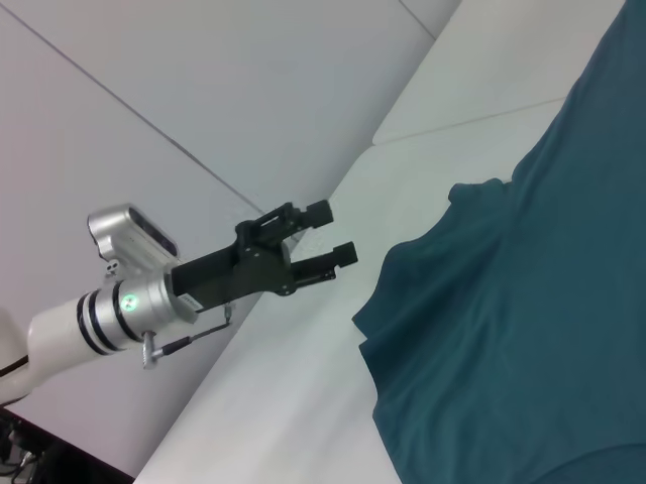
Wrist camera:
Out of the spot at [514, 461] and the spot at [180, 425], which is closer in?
spot at [514, 461]
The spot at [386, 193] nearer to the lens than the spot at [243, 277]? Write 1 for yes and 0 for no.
0
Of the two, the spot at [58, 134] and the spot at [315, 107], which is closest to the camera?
spot at [58, 134]
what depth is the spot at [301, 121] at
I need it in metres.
0.94
